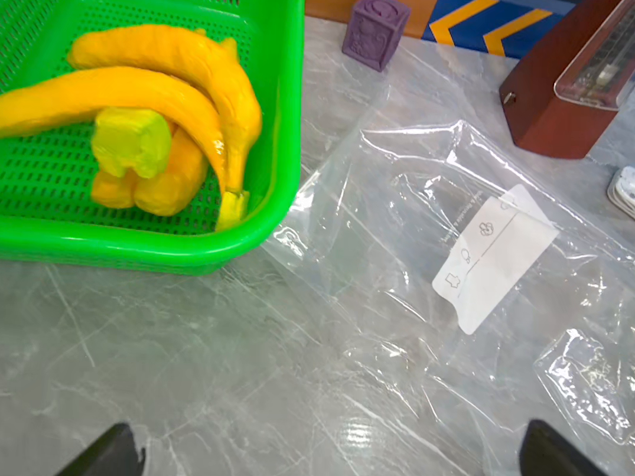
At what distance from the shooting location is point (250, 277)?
0.31 metres

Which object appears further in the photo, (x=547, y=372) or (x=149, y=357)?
(x=547, y=372)

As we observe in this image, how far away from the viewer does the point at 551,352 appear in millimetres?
327

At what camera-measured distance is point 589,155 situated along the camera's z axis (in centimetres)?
46.6

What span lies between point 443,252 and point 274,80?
0.661 ft

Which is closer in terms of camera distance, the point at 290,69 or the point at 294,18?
the point at 290,69

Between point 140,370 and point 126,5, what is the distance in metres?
0.37

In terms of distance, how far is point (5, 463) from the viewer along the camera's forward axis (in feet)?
0.76

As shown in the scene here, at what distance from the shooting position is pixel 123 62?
30.9 centimetres

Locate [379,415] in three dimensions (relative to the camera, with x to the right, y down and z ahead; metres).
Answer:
(0.043, 0.115, 0.280)

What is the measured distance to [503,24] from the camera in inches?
20.99

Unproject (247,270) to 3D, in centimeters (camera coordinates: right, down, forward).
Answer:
(-5.4, 2.3, 31.4)

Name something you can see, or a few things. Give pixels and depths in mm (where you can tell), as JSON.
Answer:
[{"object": "basket", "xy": [289, 54], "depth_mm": 296}, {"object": "empty bag", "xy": [421, 165]}]

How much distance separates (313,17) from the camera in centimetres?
52.2

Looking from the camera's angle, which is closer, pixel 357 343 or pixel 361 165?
pixel 357 343

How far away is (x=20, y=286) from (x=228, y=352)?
146 mm

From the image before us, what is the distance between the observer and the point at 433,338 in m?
0.31

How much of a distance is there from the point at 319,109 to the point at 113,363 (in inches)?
11.24
